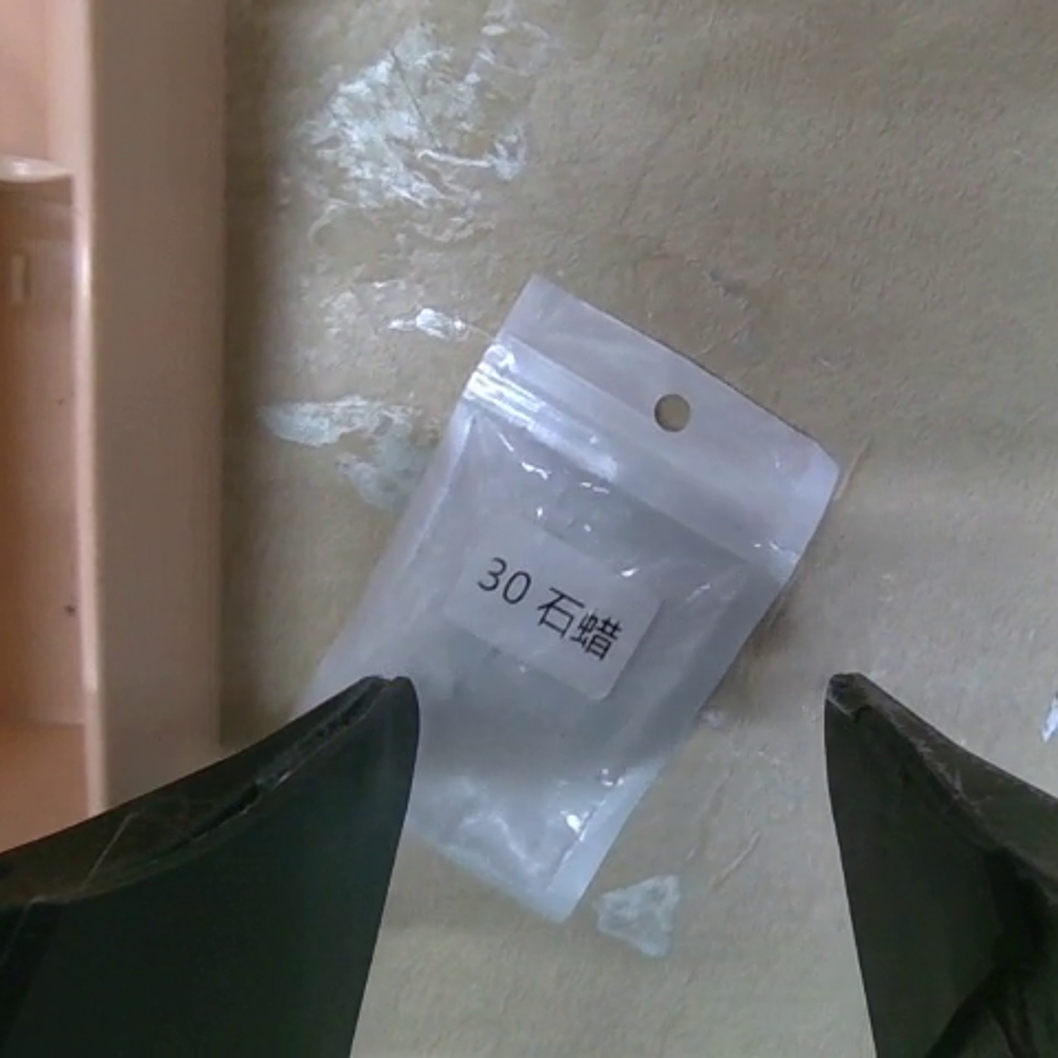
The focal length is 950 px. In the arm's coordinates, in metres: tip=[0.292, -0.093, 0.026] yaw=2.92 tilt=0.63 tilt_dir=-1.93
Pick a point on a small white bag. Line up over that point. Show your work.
Small white bag: pixel (622, 494)
Spot straight below the gripper: (612, 669)
Error right in the image ≈ 0.002 m
Error up in the image ≈ 0.031 m
Image right, in the arm's axes = (cos(yaw), sin(yaw)) = (cos(2.92), sin(2.92)) = (-0.976, 0.220)
Image up, in the arm's axes = (-sin(yaw), cos(yaw)) = (-0.220, -0.976)
Move = error right * image right + error up * image up = 0.002 * (-0.976, 0.220) + 0.031 * (-0.220, -0.976) = (-0.009, -0.030) m
Target = tip + move = (0.292, -0.093) + (-0.009, -0.030) = (0.283, -0.123) m
Distance to move = sqrt((-0.009)^2 + (-0.030)^2) = 0.031 m
Lined up before moving (within 0.02 m)? 0.031 >= 0.02, so no
